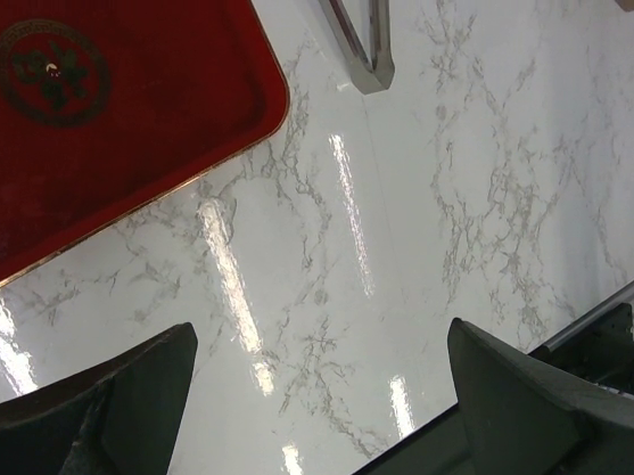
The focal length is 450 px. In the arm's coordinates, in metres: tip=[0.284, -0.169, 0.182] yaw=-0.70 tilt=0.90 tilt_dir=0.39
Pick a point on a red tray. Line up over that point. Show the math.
Red tray: pixel (93, 105)
Where the gripper would land: (193, 277)
Error right in the image ≈ -0.055 m
Error up in the image ≈ 0.104 m
Image right, in the arm's axes = (cos(yaw), sin(yaw)) = (cos(-0.70), sin(-0.70)) = (0.765, -0.644)
Image up, in the arm's axes = (-sin(yaw), cos(yaw)) = (0.644, 0.765)
Move = error right × image right + error up × image up = -0.055 × (0.765, -0.644) + 0.104 × (0.644, 0.765) = (0.025, 0.115) m
New position = tip + move = (0.284, -0.169) + (0.025, 0.115) = (0.309, -0.054) m
Distance to move = √(0.025² + 0.115²) = 0.118 m
Lined up to begin with (within 0.02 m)? 0.118 ≥ 0.02, so no
